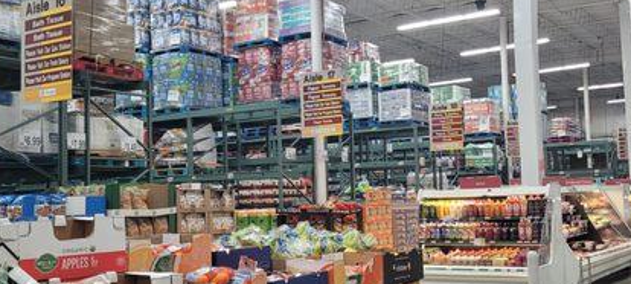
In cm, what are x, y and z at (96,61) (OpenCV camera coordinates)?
(-201, -74, 671)

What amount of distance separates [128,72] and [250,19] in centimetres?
330

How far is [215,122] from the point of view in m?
10.7

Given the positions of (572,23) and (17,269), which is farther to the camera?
(572,23)

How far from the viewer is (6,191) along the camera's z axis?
800 centimetres

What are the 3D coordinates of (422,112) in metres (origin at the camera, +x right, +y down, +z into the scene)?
(1.91, -0.53, 12.41)

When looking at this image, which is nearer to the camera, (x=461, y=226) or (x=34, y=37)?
(x=34, y=37)

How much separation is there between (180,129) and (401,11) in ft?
38.7

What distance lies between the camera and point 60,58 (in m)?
5.91

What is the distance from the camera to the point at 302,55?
32.9 feet

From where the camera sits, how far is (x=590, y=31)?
79.0ft

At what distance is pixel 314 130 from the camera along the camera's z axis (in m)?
9.28

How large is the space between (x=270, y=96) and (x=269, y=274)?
6566 mm

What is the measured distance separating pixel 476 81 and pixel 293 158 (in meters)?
23.0

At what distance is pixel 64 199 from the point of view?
5355 mm

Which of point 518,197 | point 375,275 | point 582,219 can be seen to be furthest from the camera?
point 582,219

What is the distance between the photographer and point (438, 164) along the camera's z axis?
647 inches

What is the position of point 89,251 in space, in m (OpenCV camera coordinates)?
(-0.98, 0.48, 3.15)

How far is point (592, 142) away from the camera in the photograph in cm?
1906

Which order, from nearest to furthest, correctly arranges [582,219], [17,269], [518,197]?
[17,269]
[518,197]
[582,219]

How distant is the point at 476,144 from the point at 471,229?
7912 mm

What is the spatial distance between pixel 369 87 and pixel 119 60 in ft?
17.5

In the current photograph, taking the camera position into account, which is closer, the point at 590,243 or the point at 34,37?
the point at 34,37
